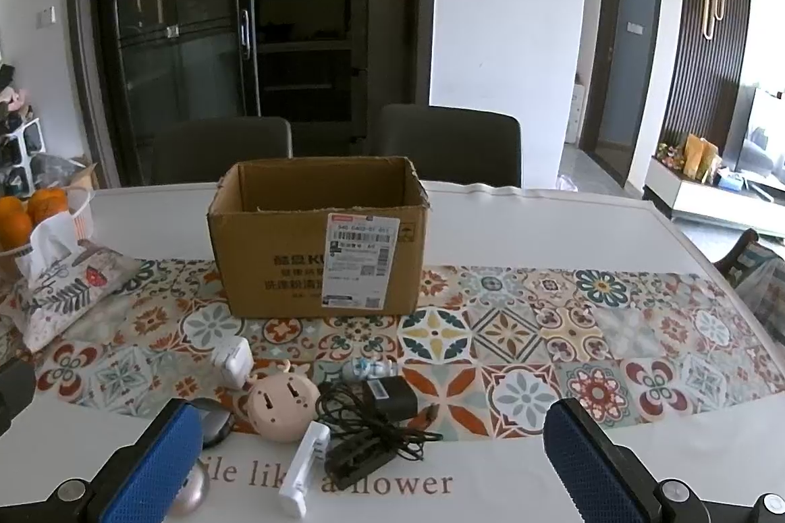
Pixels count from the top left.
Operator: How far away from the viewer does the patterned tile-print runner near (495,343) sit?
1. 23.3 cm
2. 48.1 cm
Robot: 2
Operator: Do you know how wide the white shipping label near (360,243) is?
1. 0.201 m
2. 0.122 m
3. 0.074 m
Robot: 3
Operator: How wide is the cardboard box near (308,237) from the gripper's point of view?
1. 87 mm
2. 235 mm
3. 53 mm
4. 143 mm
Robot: 2
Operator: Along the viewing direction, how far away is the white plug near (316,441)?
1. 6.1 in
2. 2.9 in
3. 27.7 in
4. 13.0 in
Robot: 4
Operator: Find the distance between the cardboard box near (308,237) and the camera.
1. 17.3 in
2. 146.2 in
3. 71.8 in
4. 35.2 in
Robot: 1
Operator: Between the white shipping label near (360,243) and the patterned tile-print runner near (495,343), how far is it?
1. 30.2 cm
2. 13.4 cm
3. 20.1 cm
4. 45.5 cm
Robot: 3
